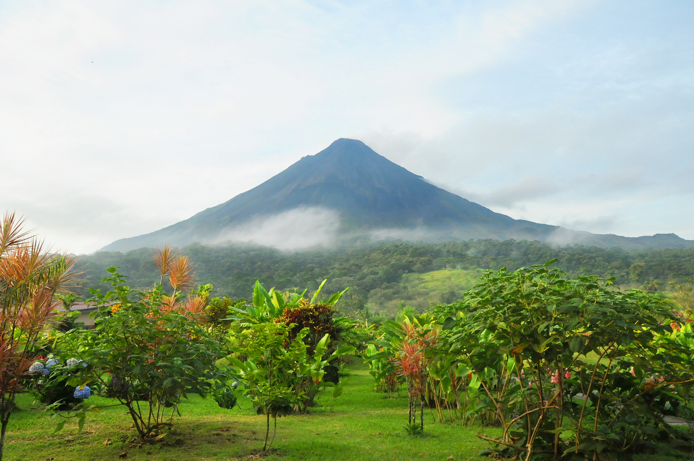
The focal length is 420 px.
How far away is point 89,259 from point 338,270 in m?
43.2

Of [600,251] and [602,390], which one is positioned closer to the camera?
[602,390]

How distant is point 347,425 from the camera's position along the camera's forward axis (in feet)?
16.1

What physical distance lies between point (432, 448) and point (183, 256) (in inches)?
194

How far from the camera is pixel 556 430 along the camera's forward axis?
122 inches

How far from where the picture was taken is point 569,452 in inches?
130

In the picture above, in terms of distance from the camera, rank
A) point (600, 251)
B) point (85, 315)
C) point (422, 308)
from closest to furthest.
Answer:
point (85, 315) < point (422, 308) < point (600, 251)

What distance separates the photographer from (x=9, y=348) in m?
3.02

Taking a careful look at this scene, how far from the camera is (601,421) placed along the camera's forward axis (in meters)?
3.66

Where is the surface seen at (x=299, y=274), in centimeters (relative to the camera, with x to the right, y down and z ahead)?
(-701, 650, 6191)

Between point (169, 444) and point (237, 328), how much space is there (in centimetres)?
325

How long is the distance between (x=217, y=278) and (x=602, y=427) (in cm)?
6098

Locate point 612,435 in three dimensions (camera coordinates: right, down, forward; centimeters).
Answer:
(193, 149, 306)

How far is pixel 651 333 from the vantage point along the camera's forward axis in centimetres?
324

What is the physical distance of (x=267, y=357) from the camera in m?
3.48

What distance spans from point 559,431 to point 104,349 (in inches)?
138

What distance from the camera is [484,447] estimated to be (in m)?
3.90

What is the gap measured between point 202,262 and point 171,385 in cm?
7031

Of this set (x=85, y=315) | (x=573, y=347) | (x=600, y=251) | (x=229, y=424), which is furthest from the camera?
(x=600, y=251)

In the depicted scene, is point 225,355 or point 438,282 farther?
point 438,282

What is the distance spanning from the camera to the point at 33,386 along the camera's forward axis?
5.41 metres

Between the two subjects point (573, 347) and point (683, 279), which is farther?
point (683, 279)

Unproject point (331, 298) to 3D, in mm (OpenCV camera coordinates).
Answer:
(-243, 1092, 6781)
